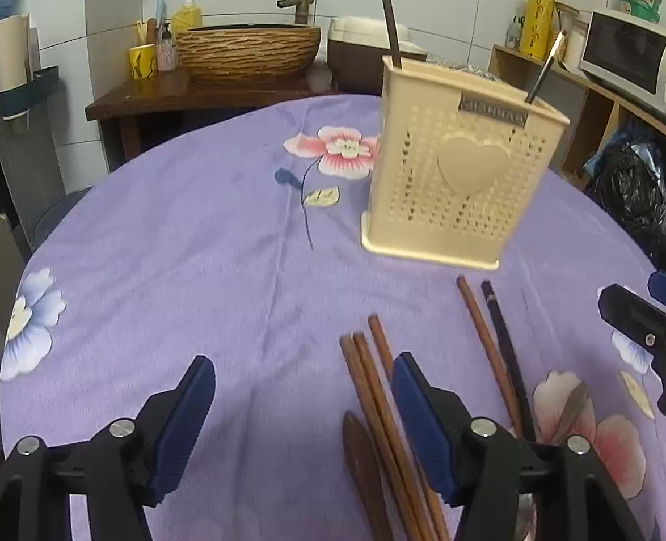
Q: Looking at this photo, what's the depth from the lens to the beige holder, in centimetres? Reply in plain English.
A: The depth at the beige holder is 23.6 cm.
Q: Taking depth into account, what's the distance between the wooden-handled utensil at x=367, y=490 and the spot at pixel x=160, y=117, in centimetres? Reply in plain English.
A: From the wooden-handled utensil at x=367, y=490 to the spot at pixel x=160, y=117 it is 93.2 cm.
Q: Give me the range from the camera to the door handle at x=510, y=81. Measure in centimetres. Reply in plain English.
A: I can't find the door handle in this picture.
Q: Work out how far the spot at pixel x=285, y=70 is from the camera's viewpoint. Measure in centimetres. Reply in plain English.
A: From where the picture was taken, the spot at pixel x=285, y=70 is about 72.5 cm away.
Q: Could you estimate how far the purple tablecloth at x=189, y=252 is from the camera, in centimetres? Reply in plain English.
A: The z-distance from the camera to the purple tablecloth at x=189, y=252 is 26.6 cm.
